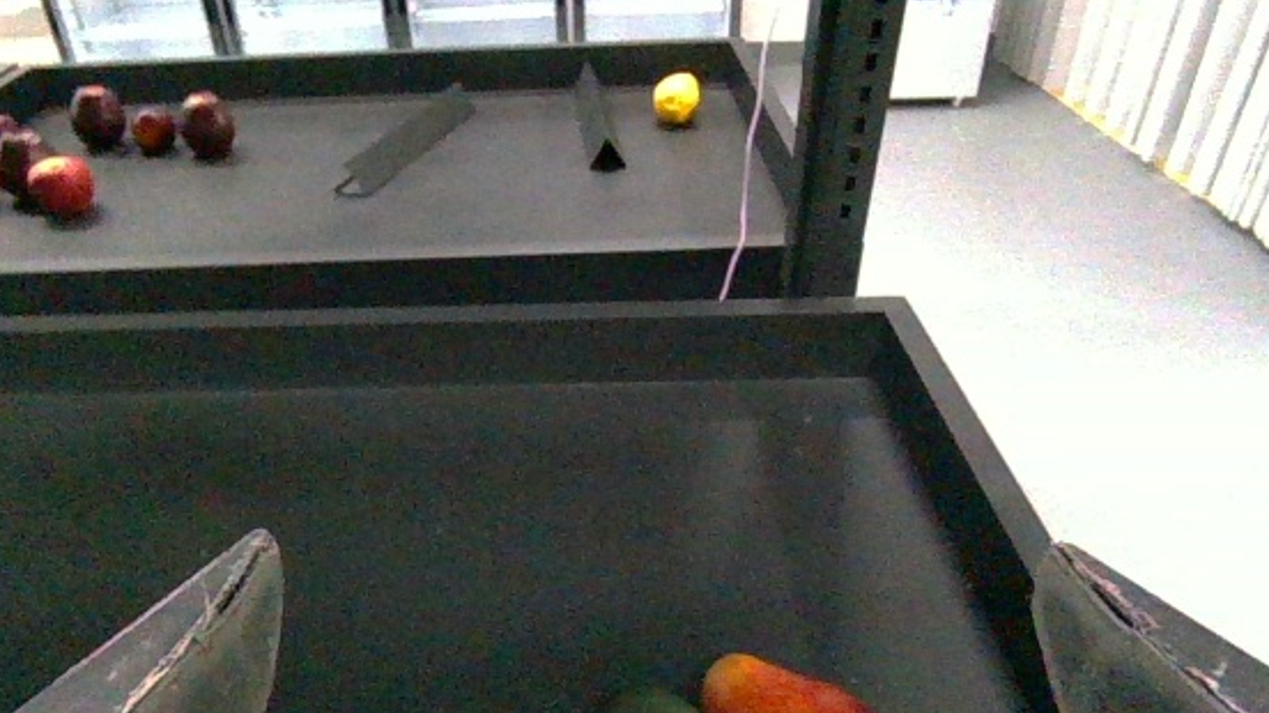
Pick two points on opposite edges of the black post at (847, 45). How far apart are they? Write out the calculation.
Actual size ≈ 6.9 cm
Endpoints: (805, 39), (896, 53)
Size in the image = √((896 - 805)² + (53 - 39)²) = 92 px
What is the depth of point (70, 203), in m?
1.059
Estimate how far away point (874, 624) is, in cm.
57.8
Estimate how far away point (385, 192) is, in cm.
109.8
